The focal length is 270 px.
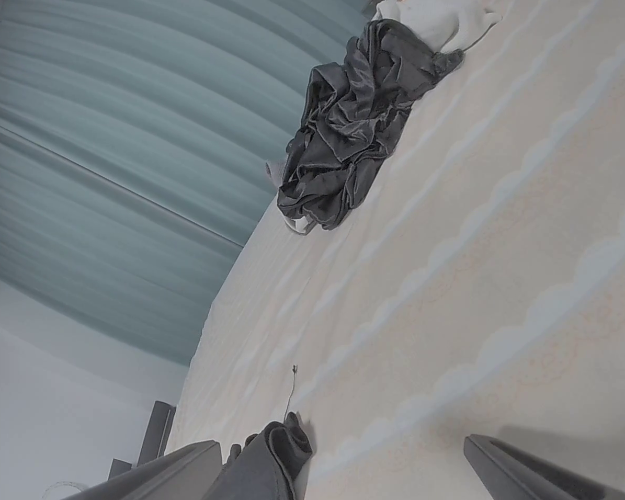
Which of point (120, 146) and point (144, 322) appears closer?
point (120, 146)

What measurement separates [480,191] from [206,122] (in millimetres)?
1636

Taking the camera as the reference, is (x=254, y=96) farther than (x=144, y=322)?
No

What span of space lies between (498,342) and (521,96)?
0.615ft

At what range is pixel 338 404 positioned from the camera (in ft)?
0.57

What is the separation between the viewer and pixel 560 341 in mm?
76

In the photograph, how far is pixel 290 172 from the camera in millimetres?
381

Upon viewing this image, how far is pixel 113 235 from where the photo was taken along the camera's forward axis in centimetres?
177.4

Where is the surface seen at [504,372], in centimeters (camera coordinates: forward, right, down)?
(8.9, 8.1, 4.8)

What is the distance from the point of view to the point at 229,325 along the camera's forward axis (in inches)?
28.93

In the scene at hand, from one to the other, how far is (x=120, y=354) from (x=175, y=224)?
160.9 centimetres

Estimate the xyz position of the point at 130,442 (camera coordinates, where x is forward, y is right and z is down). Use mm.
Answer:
(1790, -1706, 1620)

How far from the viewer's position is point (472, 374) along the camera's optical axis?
0.336 feet

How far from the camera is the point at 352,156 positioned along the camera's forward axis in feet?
1.11

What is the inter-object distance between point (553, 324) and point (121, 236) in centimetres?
226.7

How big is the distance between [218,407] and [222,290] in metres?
1.10

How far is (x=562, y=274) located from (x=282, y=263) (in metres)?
0.46

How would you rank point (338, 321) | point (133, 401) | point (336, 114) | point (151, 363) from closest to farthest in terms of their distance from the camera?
point (338, 321), point (336, 114), point (133, 401), point (151, 363)

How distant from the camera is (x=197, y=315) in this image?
86.18 inches

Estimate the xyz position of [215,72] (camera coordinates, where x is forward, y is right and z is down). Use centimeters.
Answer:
(133.4, -51.8, -96.2)

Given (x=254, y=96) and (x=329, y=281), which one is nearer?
(x=329, y=281)

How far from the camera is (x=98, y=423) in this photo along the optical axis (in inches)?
68.98

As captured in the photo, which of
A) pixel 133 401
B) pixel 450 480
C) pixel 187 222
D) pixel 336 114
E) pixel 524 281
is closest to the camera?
pixel 450 480
